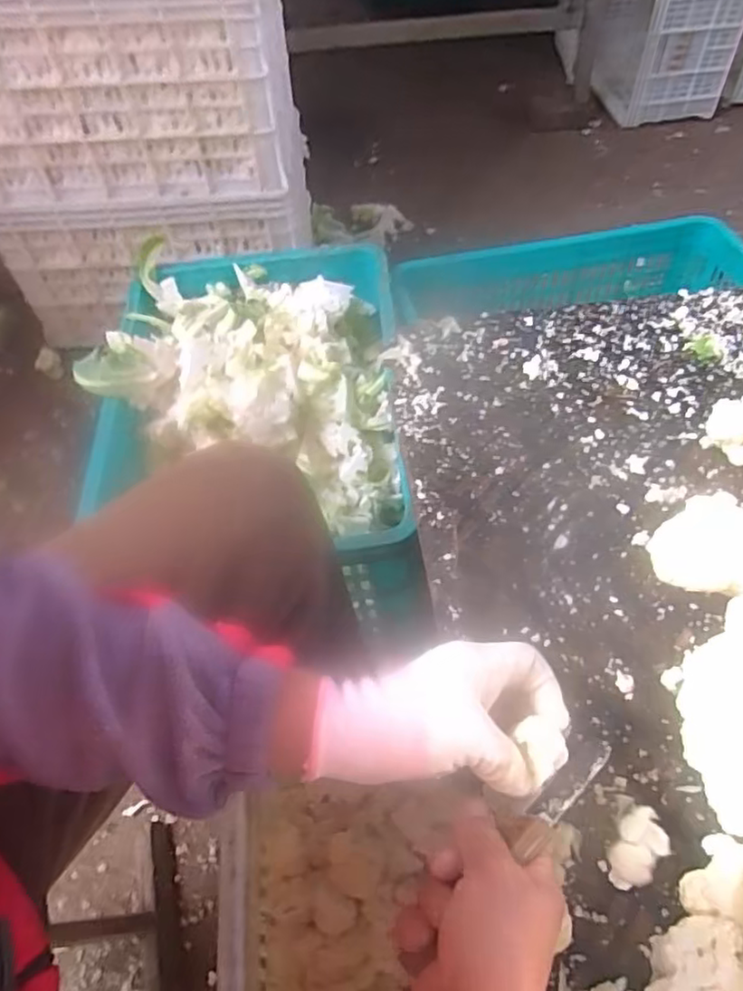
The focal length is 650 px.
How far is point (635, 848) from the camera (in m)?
0.37
